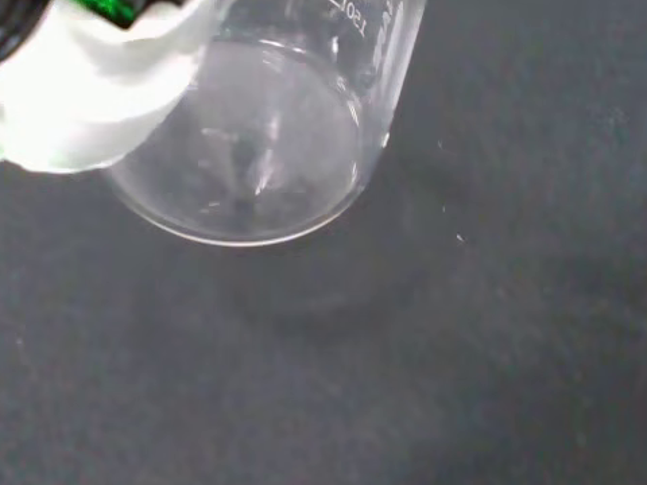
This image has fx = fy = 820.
[request] Compare the depth of the spot at 572,59 and the spot at 270,398; which is closer to the camera?
[reply] spot at 270,398
[request] Depth estimate for the spot at 77,267, please. Use centimetres.
[reply] 19.0
[request] Which is the far one, the spot at 386,468 or the spot at 591,51?
[reply] spot at 591,51
[request] Tell me how far into the scene the spot at 89,482 sits, measured from the camera. Use centimetres.
[reply] 15.3
